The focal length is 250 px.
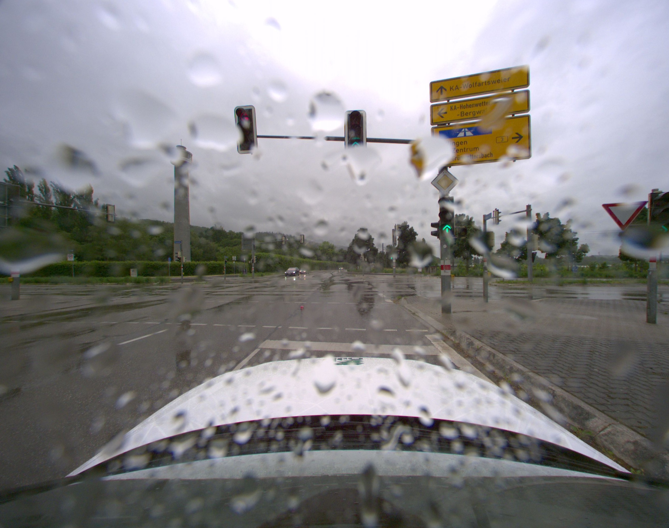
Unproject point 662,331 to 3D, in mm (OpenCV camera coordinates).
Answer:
(7185, 1515, 5568)

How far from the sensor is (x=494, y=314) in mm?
7100

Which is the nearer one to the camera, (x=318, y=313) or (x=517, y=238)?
(x=318, y=313)

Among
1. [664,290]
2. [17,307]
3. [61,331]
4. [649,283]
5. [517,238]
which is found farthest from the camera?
[517,238]

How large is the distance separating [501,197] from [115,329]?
1098 centimetres

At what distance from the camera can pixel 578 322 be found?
626cm

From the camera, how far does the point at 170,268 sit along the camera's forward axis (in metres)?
44.4

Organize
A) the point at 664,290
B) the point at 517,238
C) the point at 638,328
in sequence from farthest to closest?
the point at 517,238 > the point at 664,290 > the point at 638,328

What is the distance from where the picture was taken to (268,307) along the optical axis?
30.1 feet

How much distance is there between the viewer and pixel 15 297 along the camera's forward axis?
573 inches

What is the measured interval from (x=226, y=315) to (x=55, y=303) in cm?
1020

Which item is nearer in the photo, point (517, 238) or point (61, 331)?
point (61, 331)

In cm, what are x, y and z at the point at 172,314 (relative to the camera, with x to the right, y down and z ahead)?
(-532, 165, 801)

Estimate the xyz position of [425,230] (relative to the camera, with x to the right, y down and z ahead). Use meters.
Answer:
(2.71, -1.00, 7.86)

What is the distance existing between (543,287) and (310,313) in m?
17.3

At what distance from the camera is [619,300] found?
9207mm

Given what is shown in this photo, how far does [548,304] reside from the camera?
8.93 meters

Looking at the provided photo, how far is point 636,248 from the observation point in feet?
109

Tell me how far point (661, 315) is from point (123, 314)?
1674cm

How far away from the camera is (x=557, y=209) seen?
7.36 metres

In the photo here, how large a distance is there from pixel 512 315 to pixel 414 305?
2869mm

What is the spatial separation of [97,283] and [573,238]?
209 feet

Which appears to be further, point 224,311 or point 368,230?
point 368,230
